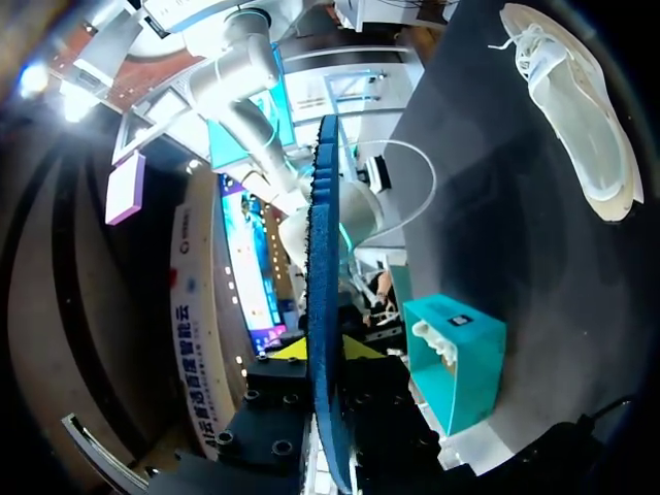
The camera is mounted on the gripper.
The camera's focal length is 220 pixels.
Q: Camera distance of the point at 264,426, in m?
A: approximately 0.052 m
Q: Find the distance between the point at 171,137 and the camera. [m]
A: approximately 2.487 m
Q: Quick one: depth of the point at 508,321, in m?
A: approximately 0.325 m
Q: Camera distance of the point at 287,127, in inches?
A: approximately 51.8 in
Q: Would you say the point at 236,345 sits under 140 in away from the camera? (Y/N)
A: N
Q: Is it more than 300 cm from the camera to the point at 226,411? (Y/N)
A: Y
